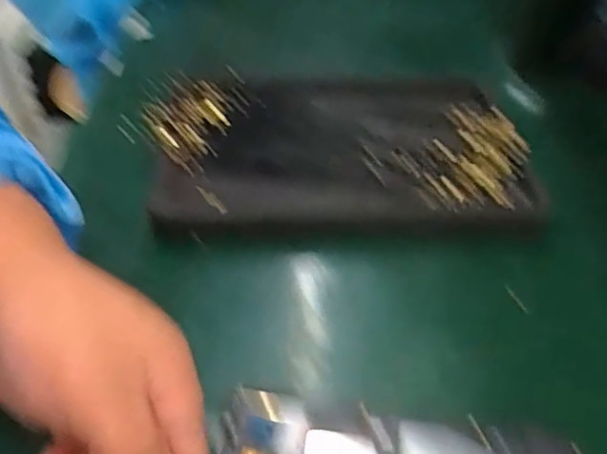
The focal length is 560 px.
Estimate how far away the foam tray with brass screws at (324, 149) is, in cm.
37.4
